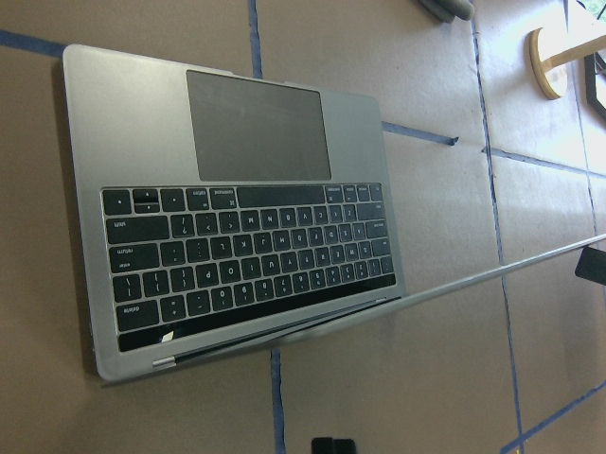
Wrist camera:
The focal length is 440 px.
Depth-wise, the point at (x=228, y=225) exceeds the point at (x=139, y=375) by 5.3 cm.
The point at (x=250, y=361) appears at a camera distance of 34.7 cm.
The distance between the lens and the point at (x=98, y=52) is 29.1 cm.
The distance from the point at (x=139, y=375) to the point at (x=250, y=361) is 8.9 cm.
